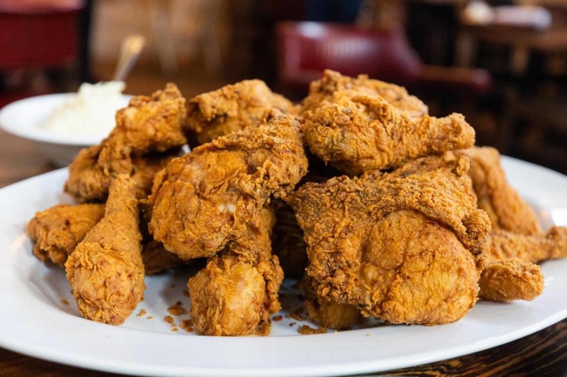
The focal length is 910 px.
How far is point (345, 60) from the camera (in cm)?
222.4
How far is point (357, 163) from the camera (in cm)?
93.8
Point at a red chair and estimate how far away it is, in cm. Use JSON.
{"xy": [364, 57], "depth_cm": 223.4}
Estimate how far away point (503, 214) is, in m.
1.054
